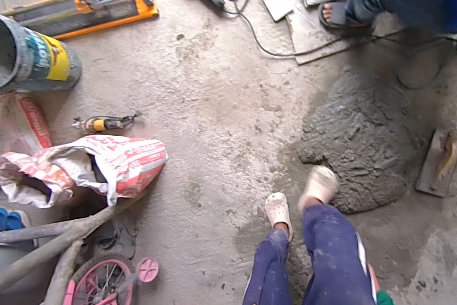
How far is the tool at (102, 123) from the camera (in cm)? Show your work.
Opposite edges: (72, 122), (140, 116)
Actual size across the line of sight: about 36.5 cm
Apparent size = sqrt((140 - 72)^2 + (122 - 116)^2) = 68 px
Focal length: about 220 px
Distance = focal length * actual size / apparent size = 220 * 36.5 / 68 = 118.1 cm
